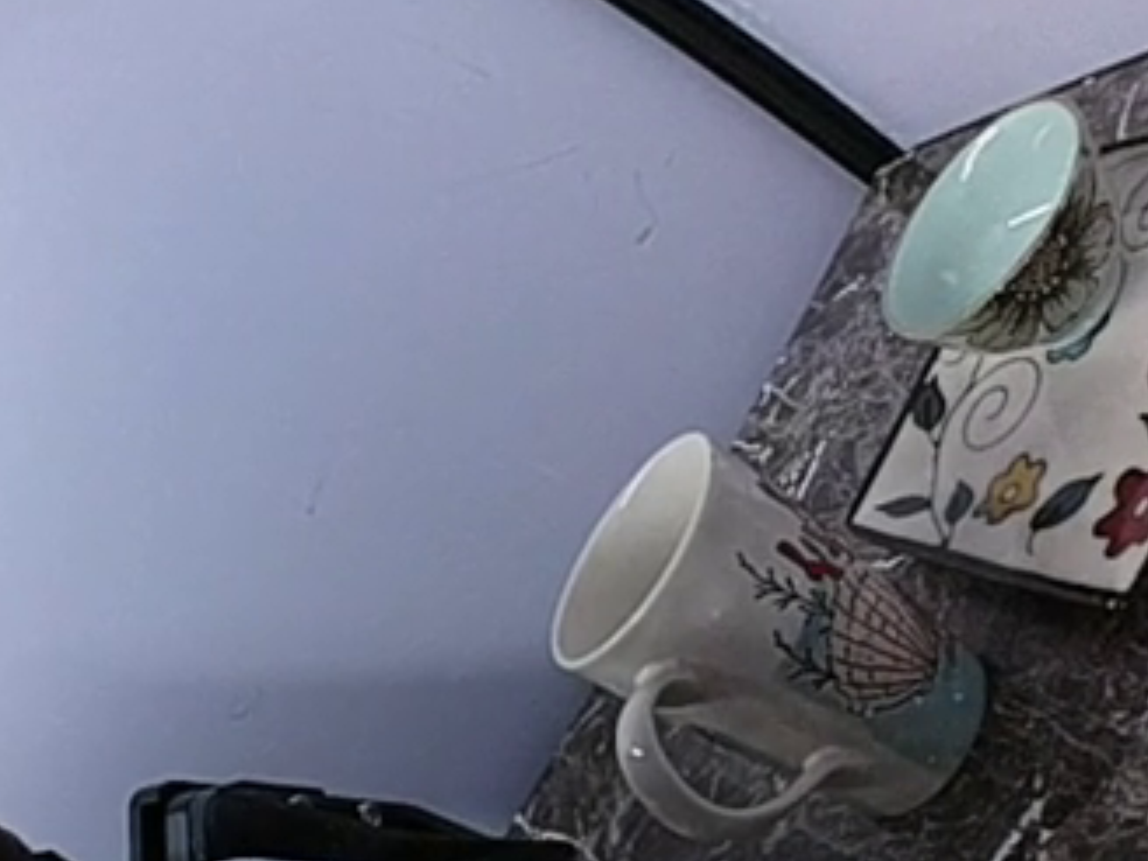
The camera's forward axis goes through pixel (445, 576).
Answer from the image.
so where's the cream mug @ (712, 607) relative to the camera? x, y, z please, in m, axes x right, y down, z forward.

(0.082, 0.009, 0.362)

